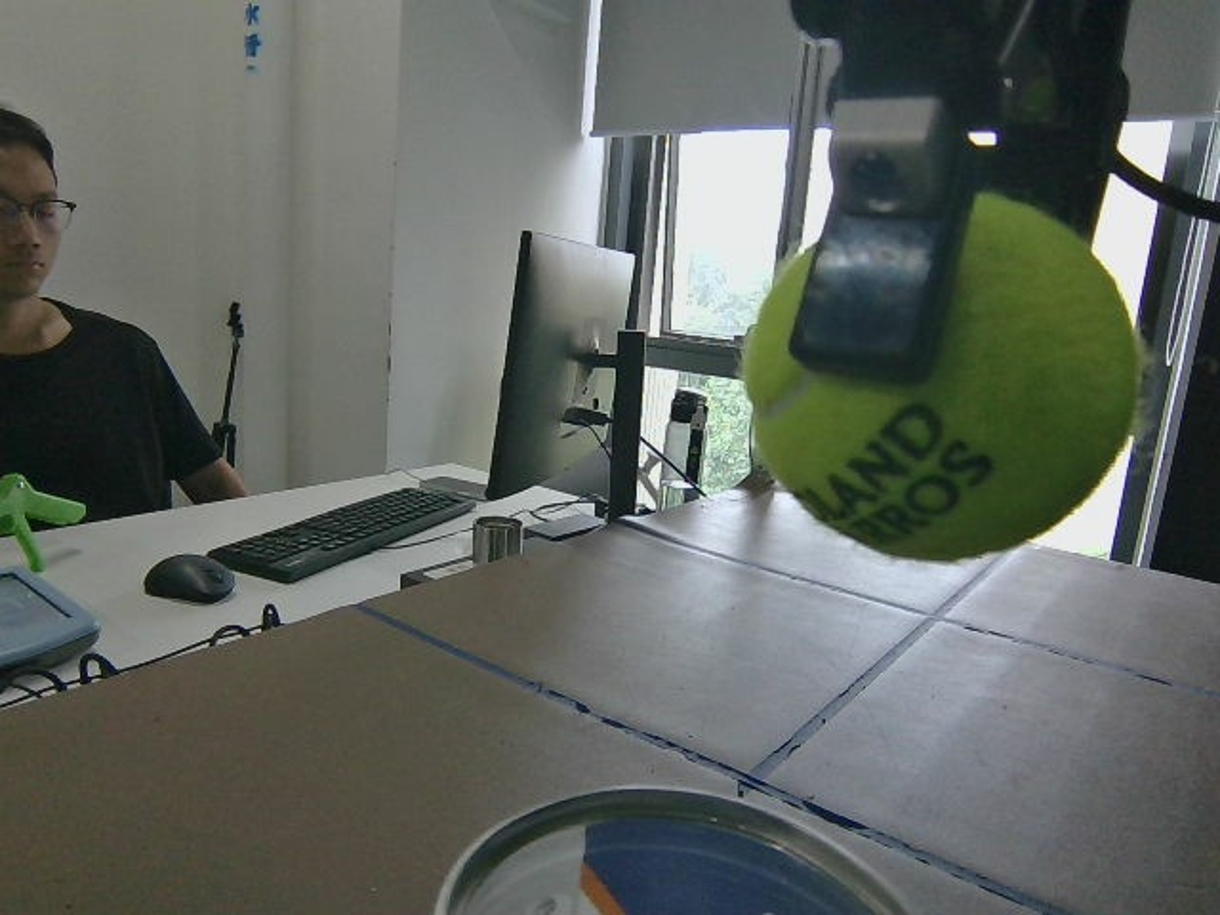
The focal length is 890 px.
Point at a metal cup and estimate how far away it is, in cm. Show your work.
Position in the image: (498, 534)
Edges: (473, 540), (521, 540)
Apparent size = 521 - 473 = 48 px
Real size ≈ 5.4 cm
Depth = focal length × real size / apparent size = 890 × 5.4 / 48 = 100.1 cm
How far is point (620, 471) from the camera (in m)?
1.273
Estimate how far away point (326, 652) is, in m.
0.692
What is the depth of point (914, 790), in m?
0.567
